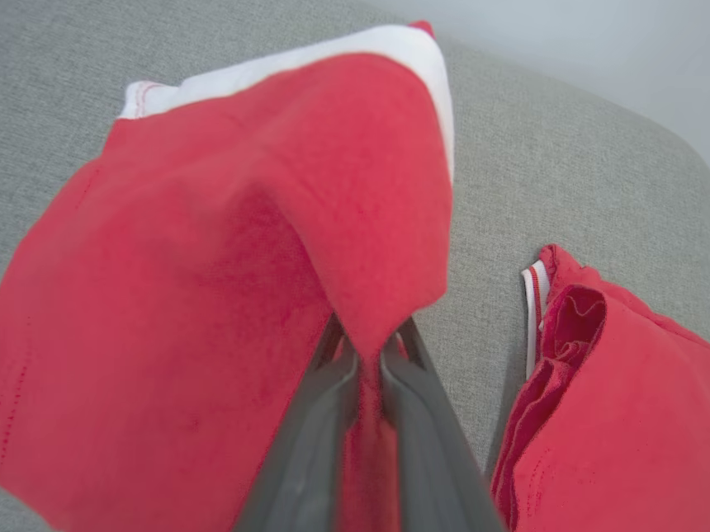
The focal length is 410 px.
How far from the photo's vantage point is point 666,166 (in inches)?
12.62

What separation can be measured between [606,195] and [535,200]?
2.74 inches

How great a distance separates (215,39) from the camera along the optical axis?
0.817 feet

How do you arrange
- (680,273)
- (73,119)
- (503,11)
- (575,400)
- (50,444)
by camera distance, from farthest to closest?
(503,11) → (680,273) → (73,119) → (575,400) → (50,444)

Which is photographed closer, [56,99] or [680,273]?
[56,99]

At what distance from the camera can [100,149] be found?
0.677 ft

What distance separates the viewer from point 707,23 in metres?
0.372

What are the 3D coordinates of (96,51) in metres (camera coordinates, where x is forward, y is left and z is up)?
(0.228, 0.135, 0.112)

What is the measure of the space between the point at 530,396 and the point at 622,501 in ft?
0.230

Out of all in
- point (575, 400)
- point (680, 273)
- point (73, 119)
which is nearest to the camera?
point (575, 400)

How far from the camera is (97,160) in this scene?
20.0 centimetres

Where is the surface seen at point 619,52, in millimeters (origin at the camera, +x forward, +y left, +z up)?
(418, -279, 226)

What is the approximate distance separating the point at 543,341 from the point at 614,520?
3.69 inches

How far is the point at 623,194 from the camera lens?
0.288 m

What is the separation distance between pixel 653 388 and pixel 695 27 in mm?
398

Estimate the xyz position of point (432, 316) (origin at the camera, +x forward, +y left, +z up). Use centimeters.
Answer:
(21.1, -4.1, -2.6)

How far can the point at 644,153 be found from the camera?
316mm

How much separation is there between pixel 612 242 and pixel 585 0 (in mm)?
270

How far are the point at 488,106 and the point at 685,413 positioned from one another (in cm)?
22.0

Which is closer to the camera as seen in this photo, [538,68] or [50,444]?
[50,444]

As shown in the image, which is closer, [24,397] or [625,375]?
[24,397]

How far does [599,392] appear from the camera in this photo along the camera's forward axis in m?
0.178

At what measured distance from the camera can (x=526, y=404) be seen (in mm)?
188
